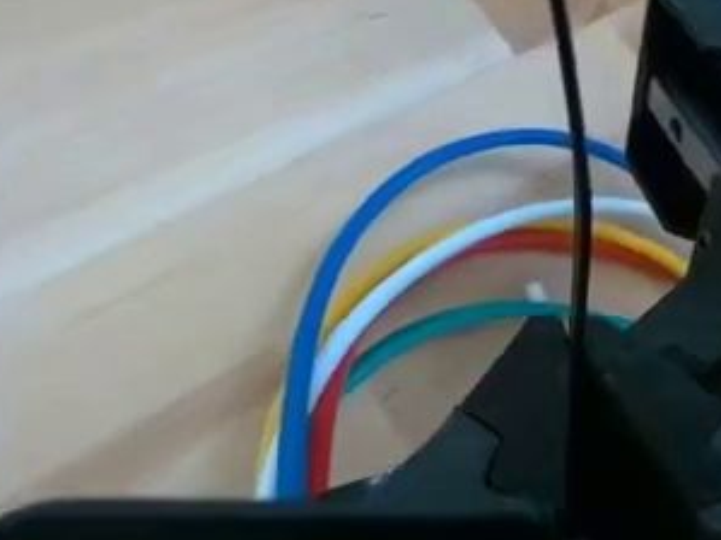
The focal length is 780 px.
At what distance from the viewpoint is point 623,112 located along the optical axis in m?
0.274

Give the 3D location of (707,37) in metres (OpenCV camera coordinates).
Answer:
(0.072, -0.048, 0.151)

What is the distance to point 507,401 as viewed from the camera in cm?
7.6

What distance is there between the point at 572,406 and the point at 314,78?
161 millimetres

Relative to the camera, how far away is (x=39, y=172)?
0.177 metres

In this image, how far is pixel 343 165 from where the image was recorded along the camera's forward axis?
214 mm

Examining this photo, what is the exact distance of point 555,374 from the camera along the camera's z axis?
0.084 metres

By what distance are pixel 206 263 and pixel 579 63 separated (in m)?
0.166

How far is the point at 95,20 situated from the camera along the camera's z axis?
19.9 cm

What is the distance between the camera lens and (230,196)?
0.195 metres

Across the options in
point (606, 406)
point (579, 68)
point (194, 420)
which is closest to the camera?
point (606, 406)

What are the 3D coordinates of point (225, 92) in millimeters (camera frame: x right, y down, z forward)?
(-34, -46, 207)

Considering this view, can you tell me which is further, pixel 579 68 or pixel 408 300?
pixel 579 68

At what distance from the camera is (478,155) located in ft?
0.779

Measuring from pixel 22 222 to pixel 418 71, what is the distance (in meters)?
0.123

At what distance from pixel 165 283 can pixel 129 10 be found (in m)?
0.075

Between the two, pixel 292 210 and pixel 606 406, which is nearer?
pixel 606 406
